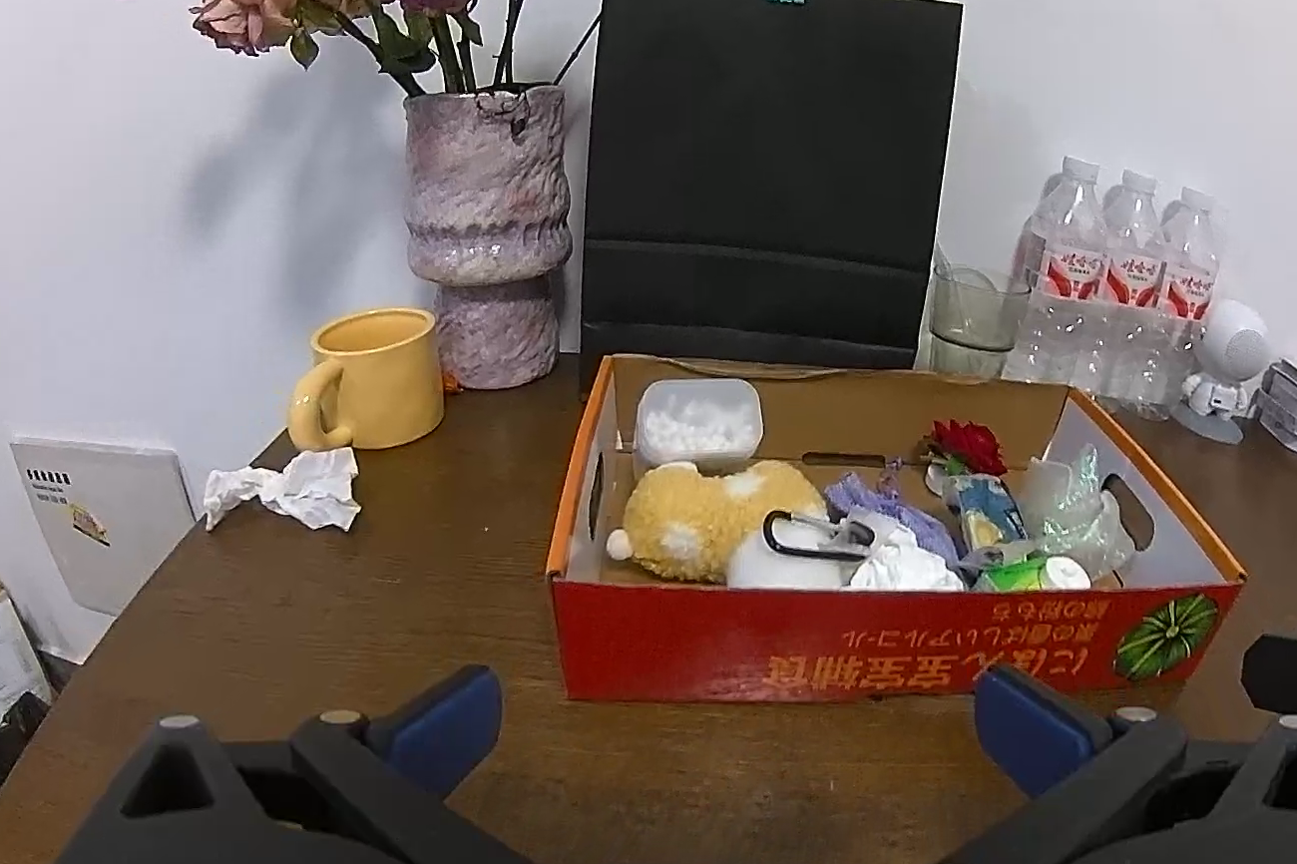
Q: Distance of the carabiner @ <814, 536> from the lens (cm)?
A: 35.2 cm
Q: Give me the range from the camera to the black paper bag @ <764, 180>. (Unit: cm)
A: 49.5 cm
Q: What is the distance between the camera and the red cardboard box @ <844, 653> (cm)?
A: 30.6 cm
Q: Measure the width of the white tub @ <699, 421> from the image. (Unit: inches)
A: 1.8 in
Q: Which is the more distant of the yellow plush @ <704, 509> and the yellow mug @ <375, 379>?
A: The yellow mug
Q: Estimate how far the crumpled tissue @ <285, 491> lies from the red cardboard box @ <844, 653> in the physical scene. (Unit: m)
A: 0.355 m
